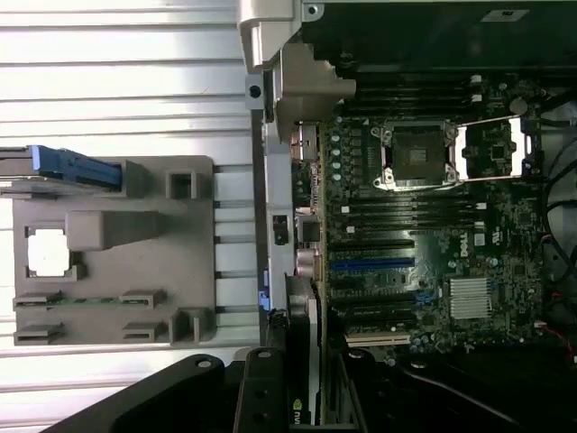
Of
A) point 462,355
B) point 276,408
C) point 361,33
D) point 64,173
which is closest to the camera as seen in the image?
point 276,408

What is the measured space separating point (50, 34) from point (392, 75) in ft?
1.256

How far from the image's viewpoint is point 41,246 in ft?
1.229

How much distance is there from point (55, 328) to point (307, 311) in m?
0.369

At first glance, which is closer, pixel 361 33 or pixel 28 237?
pixel 361 33

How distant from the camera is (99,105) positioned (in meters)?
0.396

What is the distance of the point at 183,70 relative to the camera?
1.304 ft

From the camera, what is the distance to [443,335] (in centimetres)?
39.5

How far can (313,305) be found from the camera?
13.6 centimetres

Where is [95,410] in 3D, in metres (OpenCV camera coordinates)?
(-0.042, 0.042, 0.077)

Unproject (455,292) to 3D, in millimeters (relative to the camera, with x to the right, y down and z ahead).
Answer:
(185, 79, 389)

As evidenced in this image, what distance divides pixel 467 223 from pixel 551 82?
19.3cm

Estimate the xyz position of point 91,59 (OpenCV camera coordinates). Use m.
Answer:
(-0.220, -0.181, 0.394)

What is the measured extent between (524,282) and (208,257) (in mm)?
358

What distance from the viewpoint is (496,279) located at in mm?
396

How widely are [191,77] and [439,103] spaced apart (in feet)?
0.908

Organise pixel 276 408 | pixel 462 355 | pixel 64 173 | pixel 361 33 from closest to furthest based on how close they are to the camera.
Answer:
pixel 276 408, pixel 64 173, pixel 361 33, pixel 462 355

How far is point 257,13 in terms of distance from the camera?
0.762ft

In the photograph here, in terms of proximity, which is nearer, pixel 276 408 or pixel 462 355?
pixel 276 408

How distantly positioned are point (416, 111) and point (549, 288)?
0.251m

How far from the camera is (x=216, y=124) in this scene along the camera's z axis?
1.314 ft

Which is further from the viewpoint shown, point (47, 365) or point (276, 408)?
point (47, 365)

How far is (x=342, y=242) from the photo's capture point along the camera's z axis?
388 millimetres
